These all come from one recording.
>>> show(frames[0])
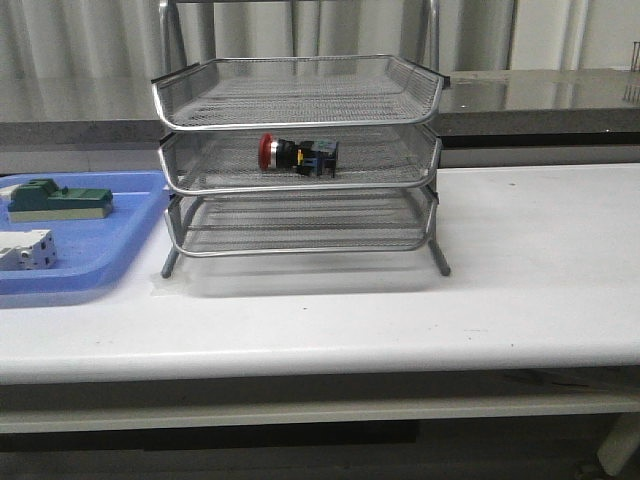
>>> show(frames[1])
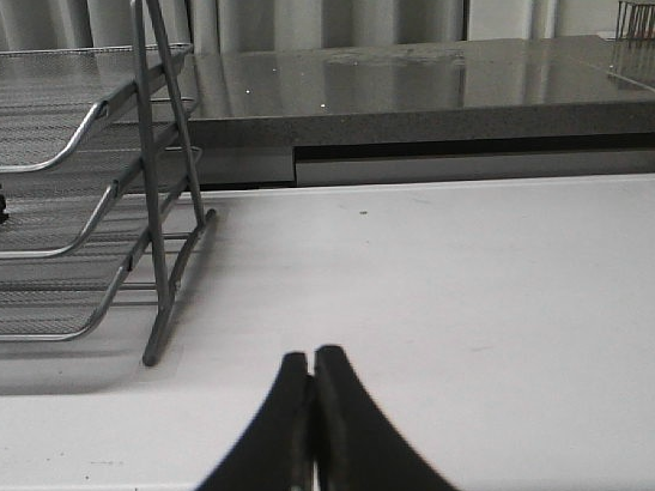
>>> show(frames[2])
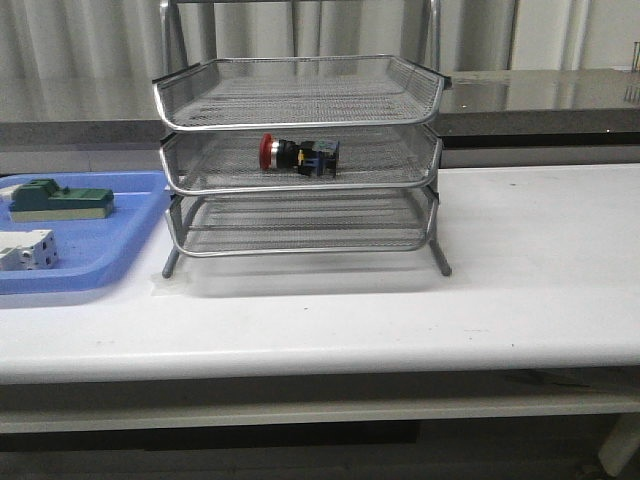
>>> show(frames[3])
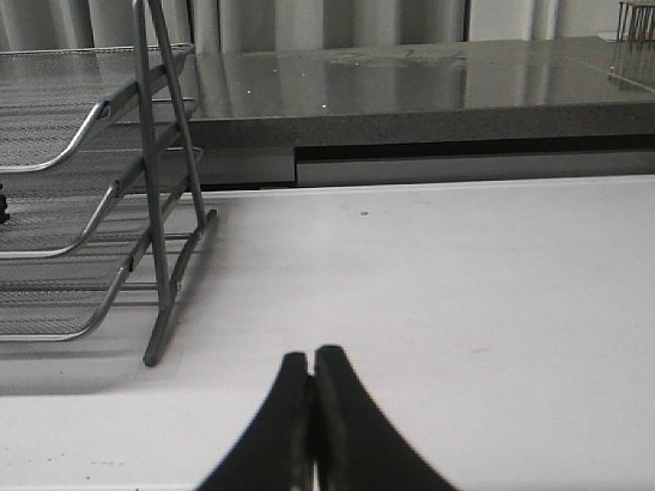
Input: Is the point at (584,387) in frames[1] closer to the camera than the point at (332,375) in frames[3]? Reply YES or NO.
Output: NO
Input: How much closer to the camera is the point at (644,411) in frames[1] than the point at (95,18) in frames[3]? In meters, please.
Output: 0.875 meters
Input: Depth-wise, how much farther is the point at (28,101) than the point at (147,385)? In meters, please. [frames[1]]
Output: 0.141 meters
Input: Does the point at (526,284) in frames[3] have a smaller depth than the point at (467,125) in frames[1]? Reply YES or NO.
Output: YES
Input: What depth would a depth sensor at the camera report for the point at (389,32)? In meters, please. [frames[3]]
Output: 1.277 meters
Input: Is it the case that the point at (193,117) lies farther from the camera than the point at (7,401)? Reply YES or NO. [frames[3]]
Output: YES
